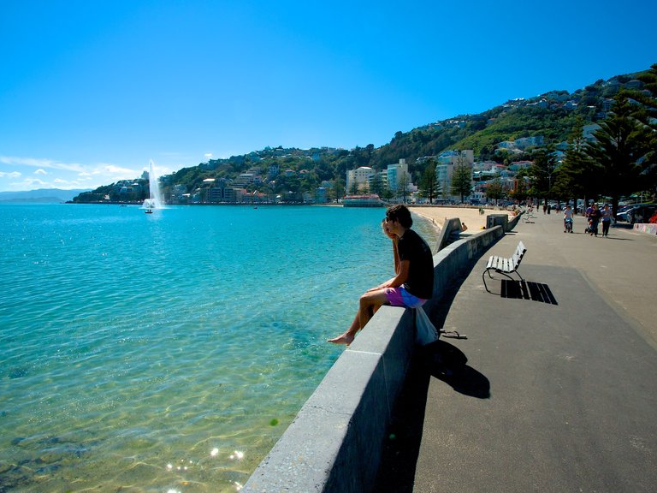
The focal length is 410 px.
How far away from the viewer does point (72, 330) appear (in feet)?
27.3

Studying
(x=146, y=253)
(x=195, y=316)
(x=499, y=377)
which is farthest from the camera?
(x=146, y=253)

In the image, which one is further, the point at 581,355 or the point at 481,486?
the point at 581,355

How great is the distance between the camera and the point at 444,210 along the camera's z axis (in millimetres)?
76519

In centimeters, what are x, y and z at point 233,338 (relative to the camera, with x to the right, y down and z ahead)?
(-174, 168, 749)

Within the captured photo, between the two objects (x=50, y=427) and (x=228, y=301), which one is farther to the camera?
(x=228, y=301)

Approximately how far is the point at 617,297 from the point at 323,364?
469 cm

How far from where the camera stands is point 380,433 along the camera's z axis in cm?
245

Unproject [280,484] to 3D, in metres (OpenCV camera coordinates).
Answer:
(-0.18, 0.88, 1.53)

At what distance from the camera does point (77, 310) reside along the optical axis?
10.1 m

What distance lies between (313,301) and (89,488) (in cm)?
670

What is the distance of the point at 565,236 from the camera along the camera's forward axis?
1740 centimetres

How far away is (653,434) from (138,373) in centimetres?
600

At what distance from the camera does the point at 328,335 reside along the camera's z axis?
7527 mm

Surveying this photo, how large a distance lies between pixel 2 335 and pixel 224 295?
4774 millimetres

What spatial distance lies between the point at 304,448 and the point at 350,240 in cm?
2602

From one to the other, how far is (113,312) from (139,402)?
522 cm

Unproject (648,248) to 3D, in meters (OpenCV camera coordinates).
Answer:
(10.04, 0.07, 12.90)

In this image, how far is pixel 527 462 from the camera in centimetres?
236

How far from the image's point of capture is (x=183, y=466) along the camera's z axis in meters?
3.94

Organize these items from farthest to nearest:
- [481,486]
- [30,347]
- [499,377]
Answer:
[30,347] → [499,377] → [481,486]

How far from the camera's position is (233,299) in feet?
35.4

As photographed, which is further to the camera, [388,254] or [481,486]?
[388,254]
